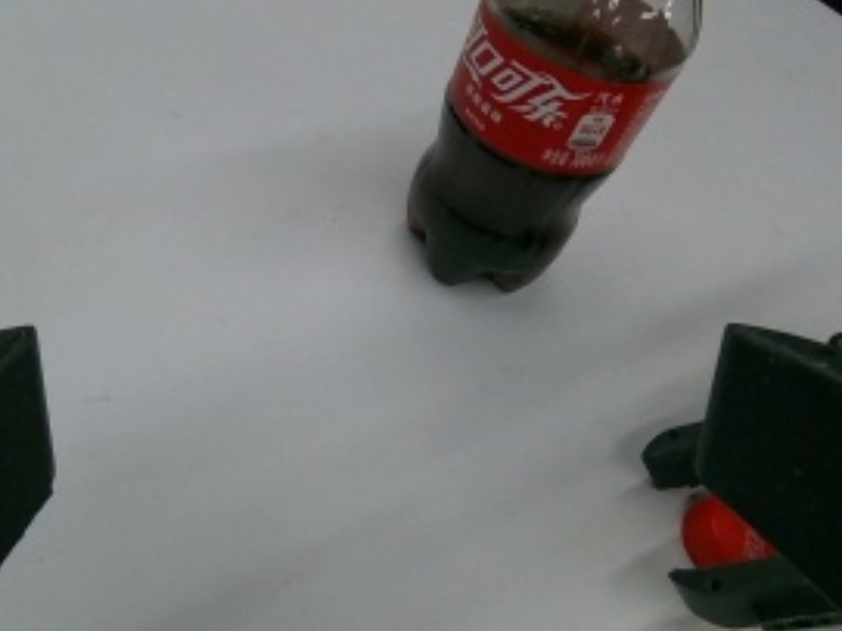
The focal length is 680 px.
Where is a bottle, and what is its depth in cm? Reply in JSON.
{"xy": [582, 35], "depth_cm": 17.9}
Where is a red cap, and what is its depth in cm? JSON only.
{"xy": [719, 539], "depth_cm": 21.1}
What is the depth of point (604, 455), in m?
0.232
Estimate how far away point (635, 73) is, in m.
0.181
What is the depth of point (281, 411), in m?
0.220
